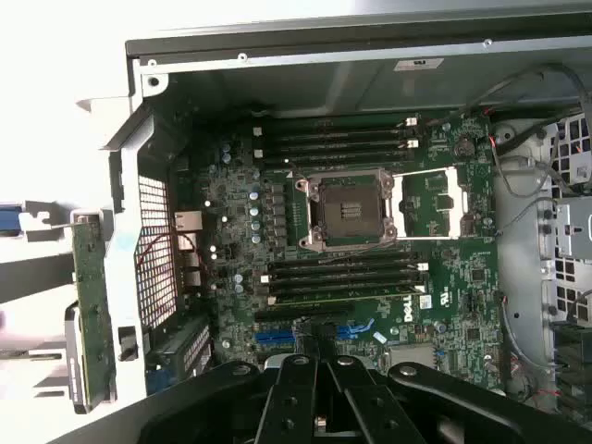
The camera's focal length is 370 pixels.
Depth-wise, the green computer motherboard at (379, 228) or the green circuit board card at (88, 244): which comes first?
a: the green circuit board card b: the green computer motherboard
a
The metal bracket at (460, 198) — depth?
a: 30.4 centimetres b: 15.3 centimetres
a
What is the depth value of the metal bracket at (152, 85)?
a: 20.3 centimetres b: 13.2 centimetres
a
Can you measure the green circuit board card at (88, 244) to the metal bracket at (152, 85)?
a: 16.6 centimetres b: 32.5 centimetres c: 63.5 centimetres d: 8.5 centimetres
a
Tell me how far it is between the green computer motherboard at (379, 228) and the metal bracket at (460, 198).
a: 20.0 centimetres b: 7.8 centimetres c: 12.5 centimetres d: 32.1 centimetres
b
